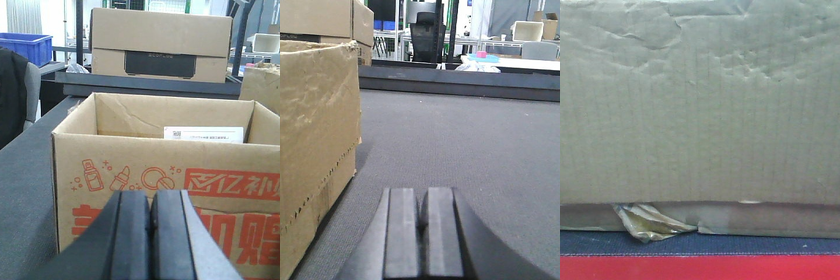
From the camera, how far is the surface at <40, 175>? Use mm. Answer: Around 485 millimetres
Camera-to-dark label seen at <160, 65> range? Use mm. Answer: Around 971 millimetres
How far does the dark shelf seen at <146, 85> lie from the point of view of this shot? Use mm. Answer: Around 948 millimetres
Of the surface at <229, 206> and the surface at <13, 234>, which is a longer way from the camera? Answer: The surface at <13, 234>
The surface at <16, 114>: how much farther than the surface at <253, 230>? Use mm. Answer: Around 904 millimetres
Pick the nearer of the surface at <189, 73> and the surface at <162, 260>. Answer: The surface at <162, 260>
